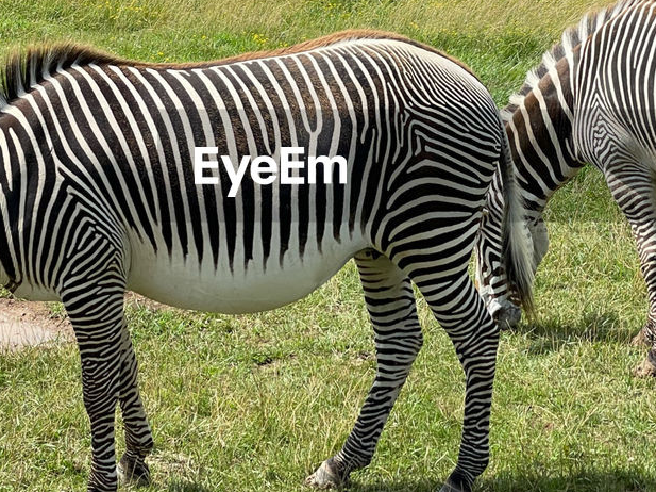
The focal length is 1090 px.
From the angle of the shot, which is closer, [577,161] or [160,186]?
[160,186]

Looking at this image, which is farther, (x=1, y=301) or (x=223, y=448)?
(x=1, y=301)

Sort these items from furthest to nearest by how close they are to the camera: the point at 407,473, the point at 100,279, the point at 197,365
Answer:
the point at 197,365, the point at 407,473, the point at 100,279

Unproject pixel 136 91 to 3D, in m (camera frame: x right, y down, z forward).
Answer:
(-0.85, -0.69, 4.85)

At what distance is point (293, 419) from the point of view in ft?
19.5

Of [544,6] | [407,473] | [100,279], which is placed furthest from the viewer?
[544,6]

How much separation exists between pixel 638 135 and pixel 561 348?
1.47 metres

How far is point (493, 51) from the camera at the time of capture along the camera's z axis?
15764 millimetres

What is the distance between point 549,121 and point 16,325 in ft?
12.5

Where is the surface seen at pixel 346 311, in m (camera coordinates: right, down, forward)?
(0.13, 0.46, 7.73)

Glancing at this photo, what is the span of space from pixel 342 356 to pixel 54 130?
291cm

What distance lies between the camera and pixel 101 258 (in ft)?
15.0

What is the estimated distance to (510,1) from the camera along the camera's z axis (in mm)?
18109

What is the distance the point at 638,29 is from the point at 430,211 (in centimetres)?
287

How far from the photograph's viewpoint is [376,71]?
5004mm

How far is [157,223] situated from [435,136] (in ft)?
4.28

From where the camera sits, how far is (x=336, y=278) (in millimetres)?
8411

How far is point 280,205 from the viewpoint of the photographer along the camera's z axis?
4739 mm

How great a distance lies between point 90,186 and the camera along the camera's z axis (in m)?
4.59

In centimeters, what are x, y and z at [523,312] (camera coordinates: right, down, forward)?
(135, 46, 752)

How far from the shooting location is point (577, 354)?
702 centimetres

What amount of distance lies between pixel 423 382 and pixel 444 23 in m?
11.3

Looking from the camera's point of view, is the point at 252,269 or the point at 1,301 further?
the point at 1,301
